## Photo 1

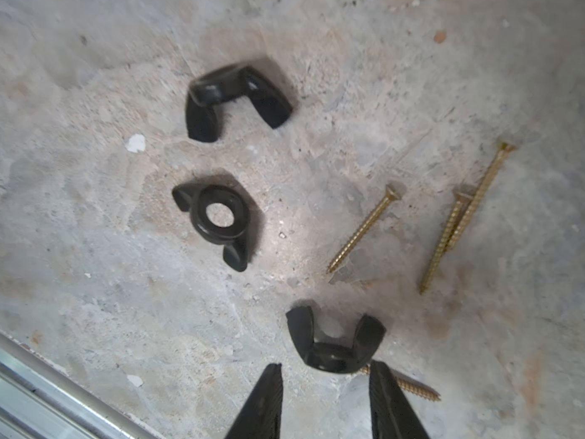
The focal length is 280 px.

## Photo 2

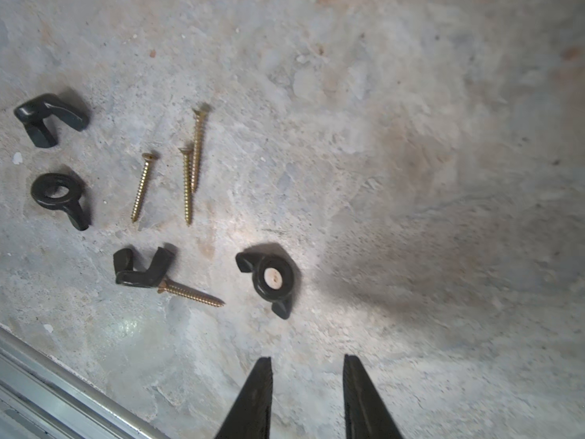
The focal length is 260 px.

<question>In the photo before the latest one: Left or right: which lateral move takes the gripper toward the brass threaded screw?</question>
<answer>Right</answer>
